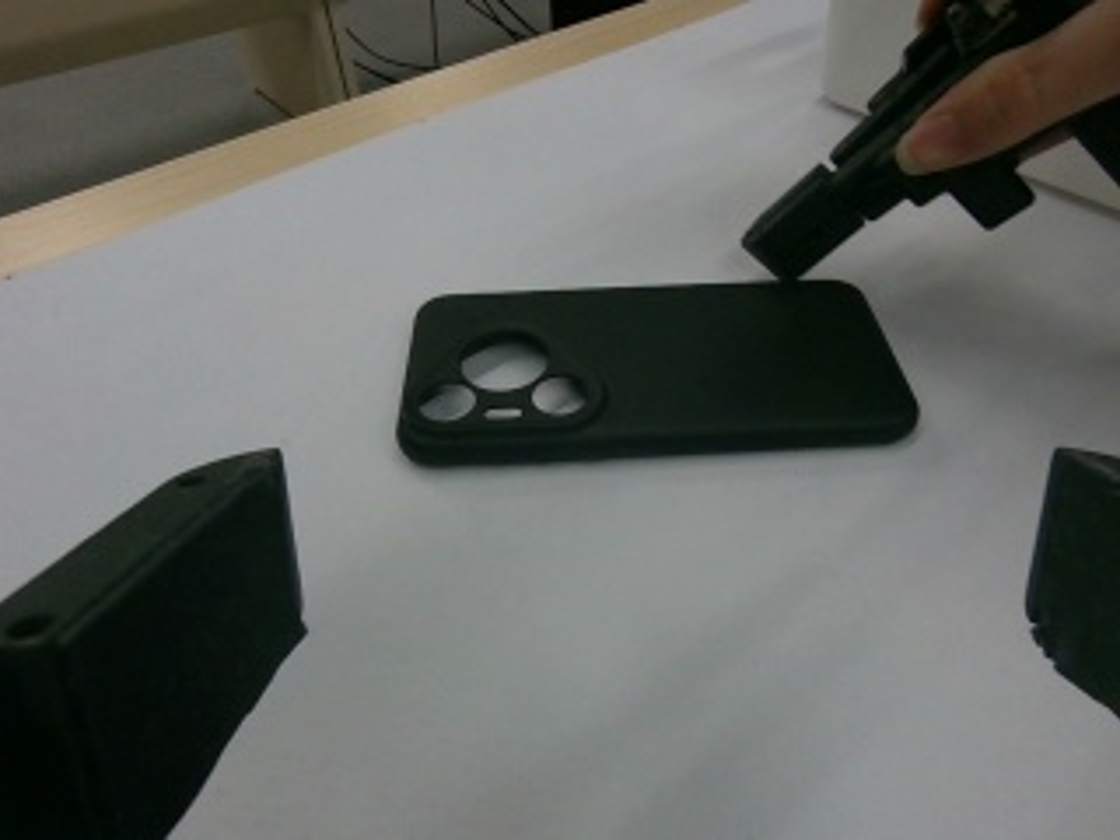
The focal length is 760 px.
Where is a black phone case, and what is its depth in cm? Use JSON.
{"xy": [722, 365], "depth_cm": 25.7}
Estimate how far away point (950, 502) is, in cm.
22.6
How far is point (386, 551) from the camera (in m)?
0.213
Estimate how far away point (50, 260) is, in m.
0.309
